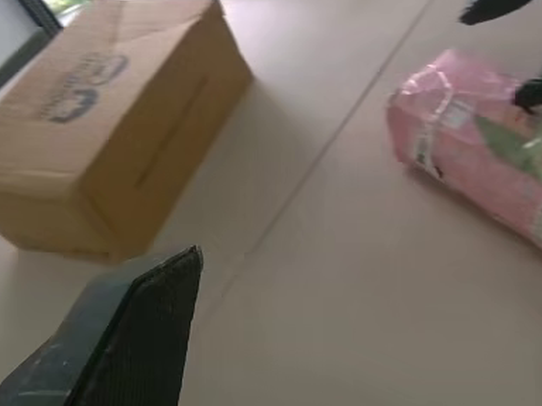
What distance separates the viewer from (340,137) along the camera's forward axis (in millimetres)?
422

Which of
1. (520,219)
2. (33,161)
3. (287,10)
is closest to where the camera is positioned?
(520,219)

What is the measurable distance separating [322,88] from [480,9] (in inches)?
7.27

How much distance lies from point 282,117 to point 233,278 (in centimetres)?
15.4

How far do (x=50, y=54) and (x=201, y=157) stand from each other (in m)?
0.161

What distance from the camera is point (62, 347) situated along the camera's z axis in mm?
66

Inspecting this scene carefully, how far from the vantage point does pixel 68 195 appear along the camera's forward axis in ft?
1.209

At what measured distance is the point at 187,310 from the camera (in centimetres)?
9.3

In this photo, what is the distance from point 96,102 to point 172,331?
0.366 m

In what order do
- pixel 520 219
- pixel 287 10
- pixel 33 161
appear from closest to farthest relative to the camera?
pixel 520 219 < pixel 33 161 < pixel 287 10

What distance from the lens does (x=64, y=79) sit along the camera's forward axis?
18.13 inches

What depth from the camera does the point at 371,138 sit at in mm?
408

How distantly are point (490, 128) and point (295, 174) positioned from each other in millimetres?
151

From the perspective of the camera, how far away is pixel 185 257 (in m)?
0.095

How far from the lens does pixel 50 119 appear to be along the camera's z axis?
43.0 cm

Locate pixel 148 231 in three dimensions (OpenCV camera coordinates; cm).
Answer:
(-8.7, 2.2, 41.6)

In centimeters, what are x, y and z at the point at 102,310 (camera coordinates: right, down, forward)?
(-2.1, 1.4, 7.1)

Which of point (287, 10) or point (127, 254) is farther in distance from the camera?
point (287, 10)

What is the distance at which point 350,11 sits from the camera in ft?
1.706

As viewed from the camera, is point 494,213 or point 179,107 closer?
point 494,213

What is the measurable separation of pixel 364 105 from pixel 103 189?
0.203 meters

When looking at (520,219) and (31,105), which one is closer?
(520,219)

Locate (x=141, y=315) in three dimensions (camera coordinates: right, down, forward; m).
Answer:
(-0.017, 0.015, 0.075)
